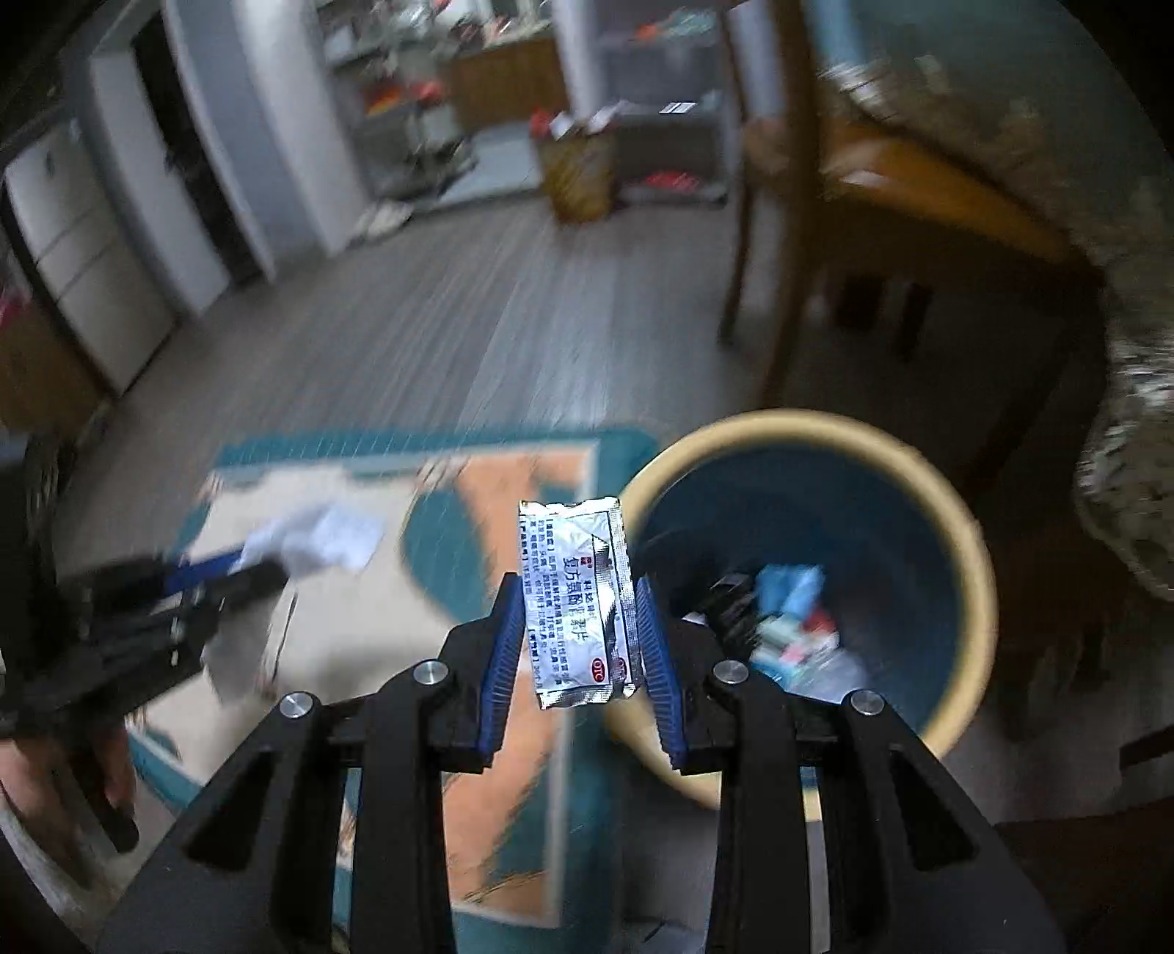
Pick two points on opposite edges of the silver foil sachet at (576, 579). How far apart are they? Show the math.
Physical size ≈ 6.0 cm
Opposite edges: (567, 504), (591, 703)
Apparent size = √((591 - 567)² + (703 - 504)²) = 200 px
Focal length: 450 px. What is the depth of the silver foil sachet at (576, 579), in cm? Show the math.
Depth = focal length × physical size / apparent size = 450 × 6.0 / 200 = 13.5 cm
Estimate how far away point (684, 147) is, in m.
1.093
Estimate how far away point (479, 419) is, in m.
0.734
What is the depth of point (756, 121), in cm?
41.9
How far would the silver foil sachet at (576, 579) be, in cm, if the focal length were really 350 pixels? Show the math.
Depth = focal length × physical size / apparent size = 350 × 6.0 / 200 = 10.5 cm
